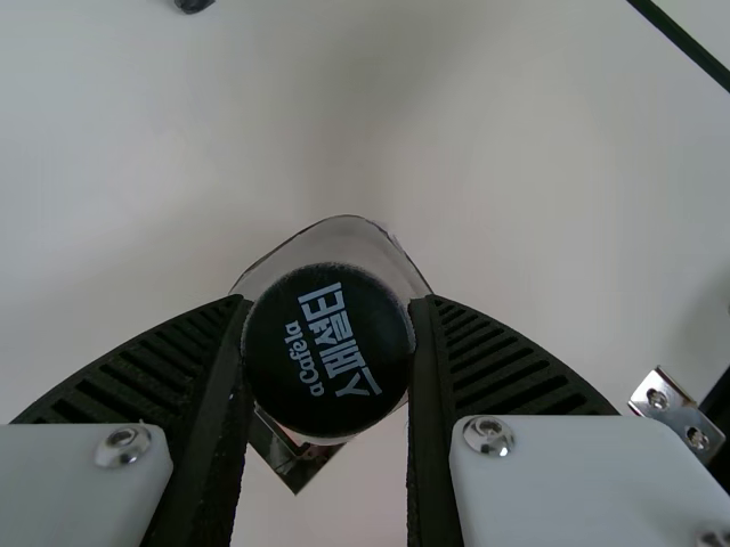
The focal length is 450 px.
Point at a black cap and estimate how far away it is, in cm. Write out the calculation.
Location: (327, 333)
Edge pixels: (311, 436), (341, 264)
Span in pixels = √((341 − 311)² + (436 − 264)²) = 175 px
Actual span ≈ 4.1 cm
Distance = focal length × actual span ÷ span in pixels = 450 × 4.1 ÷ 175 = 10.5 cm
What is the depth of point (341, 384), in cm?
10.3
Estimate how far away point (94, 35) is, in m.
0.315
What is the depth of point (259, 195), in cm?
30.9
